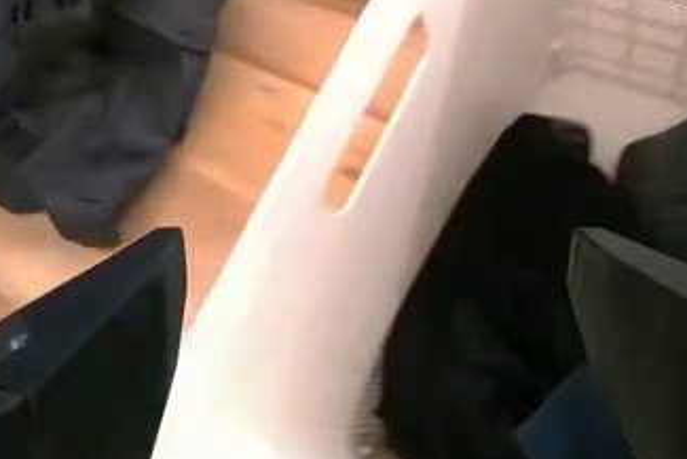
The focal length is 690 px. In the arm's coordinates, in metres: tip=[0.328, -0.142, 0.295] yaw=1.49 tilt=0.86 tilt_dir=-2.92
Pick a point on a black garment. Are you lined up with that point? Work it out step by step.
Black garment: at (480, 345)
Spot straight below the gripper: (506, 390)
Error right in the picture ≈ -0.011 m
Error up in the picture ≈ 0.020 m
Picture right, in the arm's axes = (cos(yaw), sin(yaw)) = (cos(1.49), sin(1.49)) = (0.081, 0.997)
Picture up, in the arm's axes = (-sin(yaw), cos(yaw)) = (-0.997, 0.081)
Move = error right × picture right + error up × picture up = -0.011 × (0.081, 0.997) + 0.020 × (-0.997, 0.081) = (-0.021, -0.009) m
New position = tip + move = (0.328, -0.142) + (-0.021, -0.009) = (0.307, -0.151) m
Distance to move = √((-0.021)² + (-0.009)²) = 0.023 m
Lined up (within 0.02 m)? 0.023 ≥ 0.02, so no
